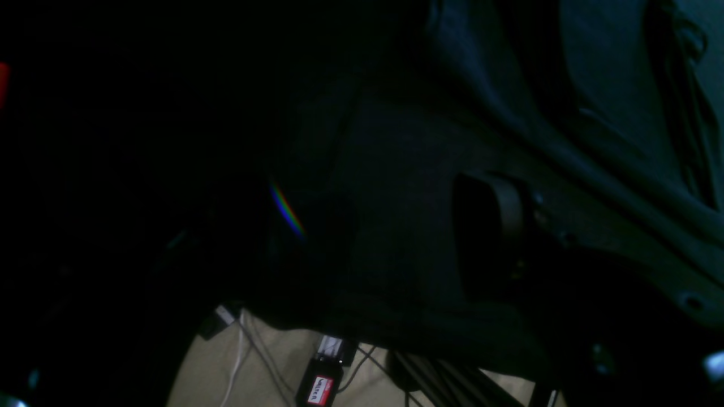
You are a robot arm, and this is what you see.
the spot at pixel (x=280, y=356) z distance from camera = 34.4 inches.
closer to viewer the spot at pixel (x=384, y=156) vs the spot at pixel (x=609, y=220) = The spot at pixel (x=384, y=156).
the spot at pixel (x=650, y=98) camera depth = 9.8 inches.
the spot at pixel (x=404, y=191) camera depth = 7.0 inches.
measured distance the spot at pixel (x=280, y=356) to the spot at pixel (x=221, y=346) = 6.4 inches.
